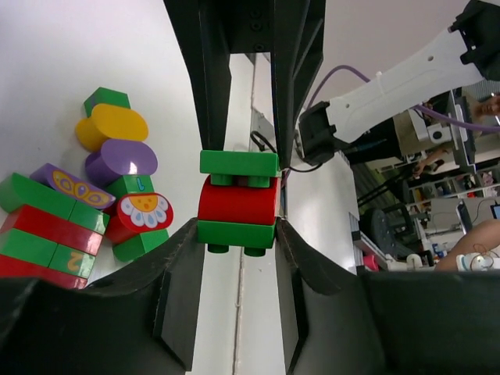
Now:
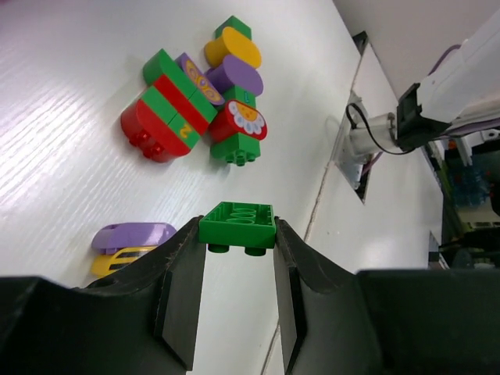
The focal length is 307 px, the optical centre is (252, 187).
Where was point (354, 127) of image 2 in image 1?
[262, 149]
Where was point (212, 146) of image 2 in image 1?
[114, 247]
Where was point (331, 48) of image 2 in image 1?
hidden
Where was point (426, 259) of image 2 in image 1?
[351, 240]
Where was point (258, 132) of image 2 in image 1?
[163, 219]
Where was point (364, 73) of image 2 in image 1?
[261, 84]
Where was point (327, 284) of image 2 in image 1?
on the gripper
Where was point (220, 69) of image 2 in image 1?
[100, 161]
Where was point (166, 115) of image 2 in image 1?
[42, 255]
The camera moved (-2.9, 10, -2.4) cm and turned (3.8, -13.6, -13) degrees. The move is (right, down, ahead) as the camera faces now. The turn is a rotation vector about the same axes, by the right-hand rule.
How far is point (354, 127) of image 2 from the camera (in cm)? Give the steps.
Same point in image 1: (262, 149)
Lens distortion: small
Without the rotation = (262, 149) rotated by (-3.8, 13.6, 13) degrees = (342, 180)
Disparity in y = 180 − 127 = 53 px
Pixels from centre = 180 − 187 = -7 px
Depth = (focal length × move down − pixels from centre × move ahead) ÷ disparity = (307 × 10 − (-7) × (-2.4)) ÷ 53 = (3070 − 16.8) ÷ 53 = 3053.2 ÷ 53 = 57.6 cm
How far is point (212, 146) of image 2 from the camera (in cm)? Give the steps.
Same point in image 1: (114, 247)
Lens distortion: small
Without the rotation = (114, 247) rotated by (-3.8, 13.6, 13) degrees = (182, 240)
Disparity in y = 240 − 146 = 94 px
Pixels from centre = 240 − 187 = 53 px
Depth = (focal length × move down − pixels from centre × move ahead) ÷ disparity = (307 × 10 − 53 × (-2.4)) ÷ 94 = (3070 − (-127.2)) ÷ 94 = 3197.2 ÷ 94 = 34.0 cm
